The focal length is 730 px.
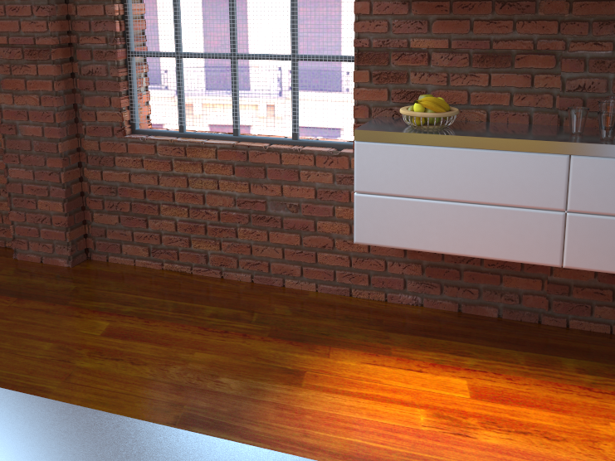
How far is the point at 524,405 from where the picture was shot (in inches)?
102

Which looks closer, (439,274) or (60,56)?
(439,274)

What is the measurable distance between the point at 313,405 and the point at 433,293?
963 millimetres

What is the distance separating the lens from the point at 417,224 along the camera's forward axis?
9.49 ft

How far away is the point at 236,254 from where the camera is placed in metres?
3.66

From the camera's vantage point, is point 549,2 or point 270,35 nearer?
point 549,2

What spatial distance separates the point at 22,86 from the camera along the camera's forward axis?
365cm

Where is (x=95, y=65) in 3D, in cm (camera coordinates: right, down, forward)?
(-107, -83, 362)

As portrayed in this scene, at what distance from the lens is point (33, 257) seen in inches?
156

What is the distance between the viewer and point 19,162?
150 inches

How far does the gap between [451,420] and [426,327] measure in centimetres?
69

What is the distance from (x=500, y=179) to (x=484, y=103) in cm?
43

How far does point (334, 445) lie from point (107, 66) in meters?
2.22

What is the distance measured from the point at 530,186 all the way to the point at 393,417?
3.17ft

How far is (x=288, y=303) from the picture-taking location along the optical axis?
11.2ft

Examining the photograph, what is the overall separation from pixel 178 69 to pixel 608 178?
2.06 m

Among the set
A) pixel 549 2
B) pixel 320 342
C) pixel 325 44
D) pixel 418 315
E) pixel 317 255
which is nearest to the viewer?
pixel 549 2

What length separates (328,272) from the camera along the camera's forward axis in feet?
11.4

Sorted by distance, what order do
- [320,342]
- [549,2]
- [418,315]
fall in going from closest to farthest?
[549,2], [320,342], [418,315]

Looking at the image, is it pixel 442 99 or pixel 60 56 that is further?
pixel 60 56

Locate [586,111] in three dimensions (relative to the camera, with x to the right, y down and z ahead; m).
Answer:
(1.03, -0.44, 2.67)

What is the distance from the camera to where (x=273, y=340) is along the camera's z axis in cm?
307

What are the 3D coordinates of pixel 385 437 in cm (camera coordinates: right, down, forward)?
(25, 66, 242)
